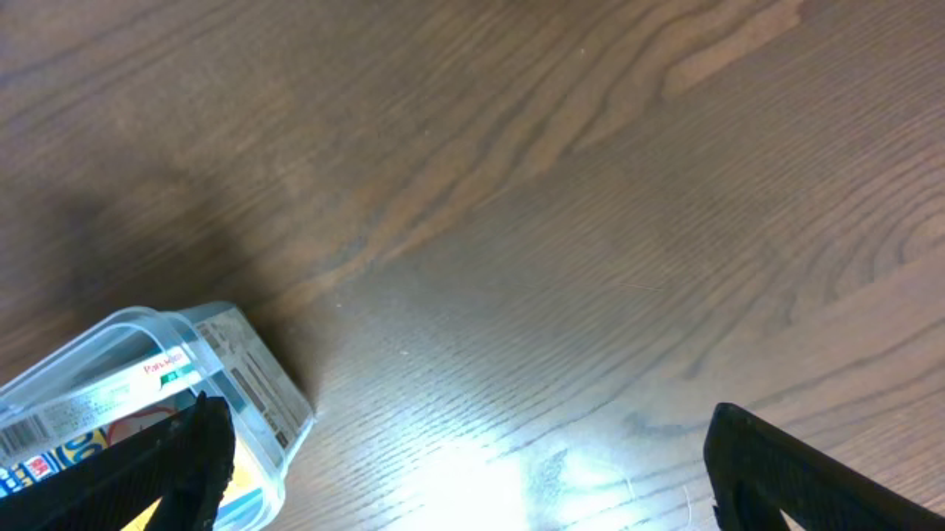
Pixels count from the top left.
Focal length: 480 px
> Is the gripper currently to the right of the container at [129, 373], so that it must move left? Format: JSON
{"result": true}
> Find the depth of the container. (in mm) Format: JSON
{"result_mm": 256}
